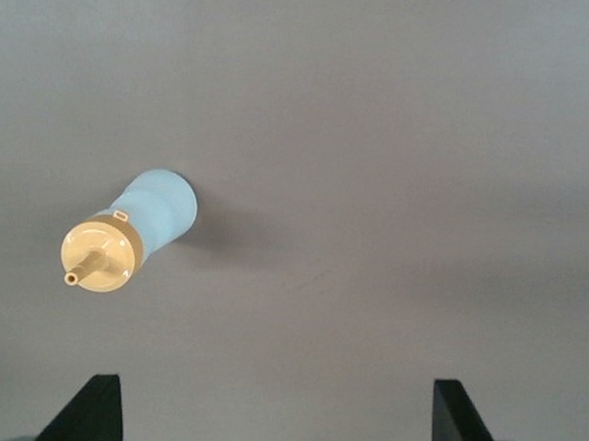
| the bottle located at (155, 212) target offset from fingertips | Left: 11.4 centimeters, then up: 1.8 centimeters, then forward: 26.2 centimeters |
